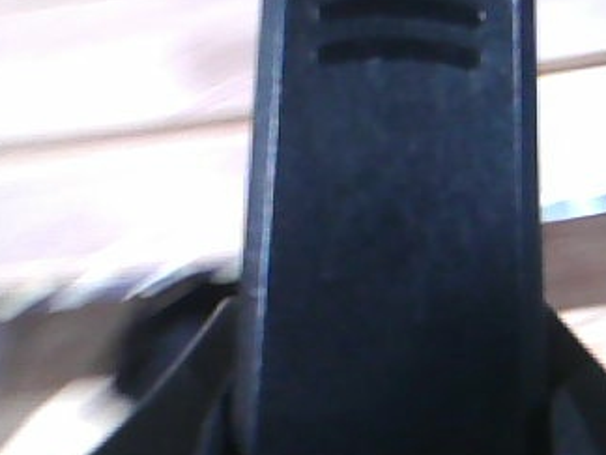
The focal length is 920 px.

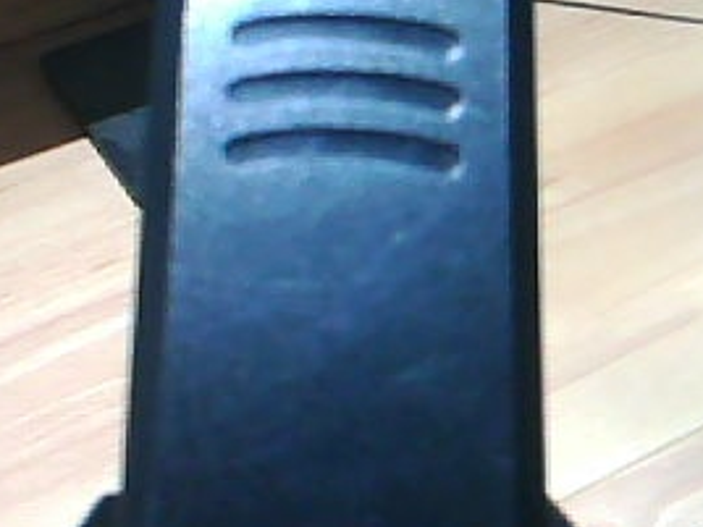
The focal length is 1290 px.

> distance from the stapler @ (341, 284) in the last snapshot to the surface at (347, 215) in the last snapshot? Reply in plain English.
Looks like 0.2 in.
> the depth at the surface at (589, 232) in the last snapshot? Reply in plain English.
23.4 in from the camera.
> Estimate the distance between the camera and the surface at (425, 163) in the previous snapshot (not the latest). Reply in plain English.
Its depth is about 4.6 in.
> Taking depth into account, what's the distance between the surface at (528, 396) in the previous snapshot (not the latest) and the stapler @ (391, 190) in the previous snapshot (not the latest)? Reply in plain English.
Roughly 1.3 in in a straight line.
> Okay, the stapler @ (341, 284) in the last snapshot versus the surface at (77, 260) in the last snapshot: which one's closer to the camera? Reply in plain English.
I'd say the stapler @ (341, 284) in the last snapshot.
